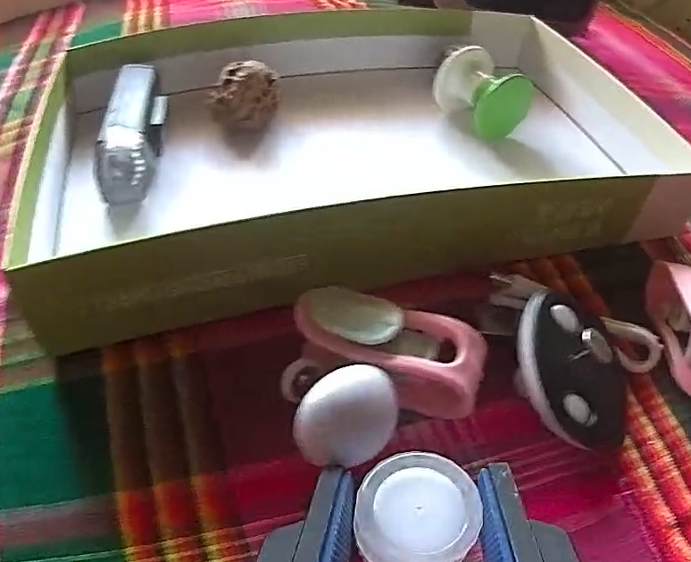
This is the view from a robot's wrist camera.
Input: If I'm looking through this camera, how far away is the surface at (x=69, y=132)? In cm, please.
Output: 21.2 cm
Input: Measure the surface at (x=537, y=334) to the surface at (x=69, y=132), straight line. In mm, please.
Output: 203 mm
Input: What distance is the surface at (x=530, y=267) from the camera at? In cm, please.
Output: 18.1 cm
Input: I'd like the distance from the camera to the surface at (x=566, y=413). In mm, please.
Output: 123 mm
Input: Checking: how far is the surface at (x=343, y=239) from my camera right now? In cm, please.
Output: 14.7 cm
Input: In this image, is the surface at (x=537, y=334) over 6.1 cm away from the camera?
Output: Yes
